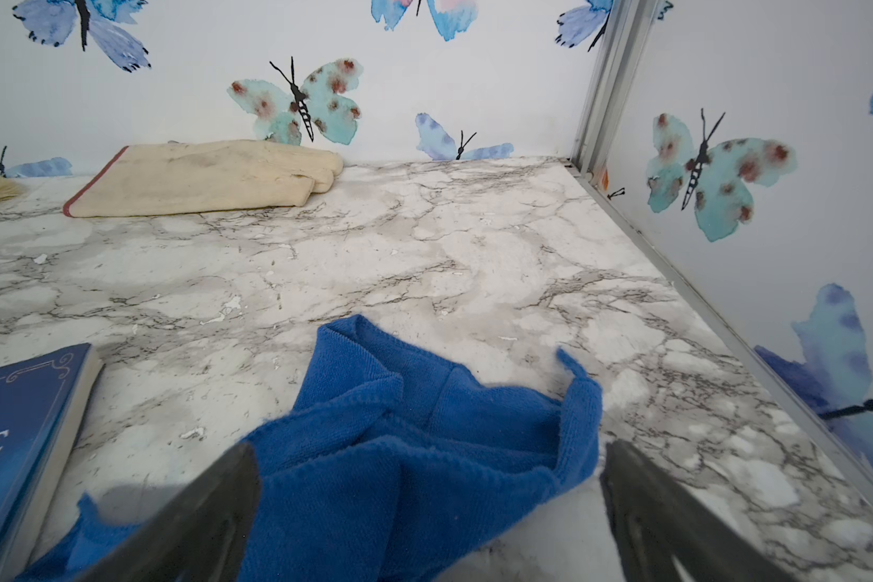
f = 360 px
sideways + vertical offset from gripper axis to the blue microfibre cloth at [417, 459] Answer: 0.2 cm to the left and 3.2 cm down.
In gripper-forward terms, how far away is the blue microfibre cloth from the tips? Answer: 2.5 cm.
